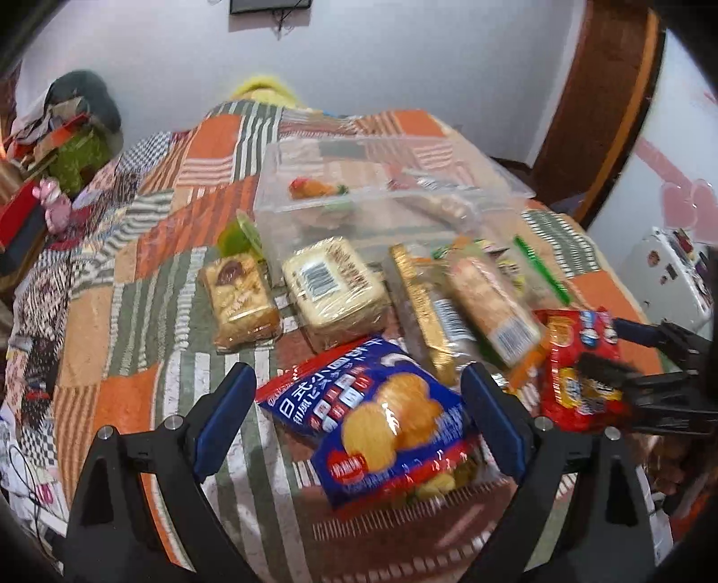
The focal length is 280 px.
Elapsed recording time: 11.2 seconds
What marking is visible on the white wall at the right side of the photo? The wall bears pink heart shapes.
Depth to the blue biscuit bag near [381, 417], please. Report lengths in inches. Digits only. 3.9
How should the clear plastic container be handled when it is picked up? Grip gently by the rim, without squeezing.
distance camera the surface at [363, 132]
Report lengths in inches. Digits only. 23.1
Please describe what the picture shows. Several packaged snacks and a clear plastic container rest on a patchwork-covered surface in a room, with dark gripper jaws visible in the foreground.
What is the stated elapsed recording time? 11.2 seconds
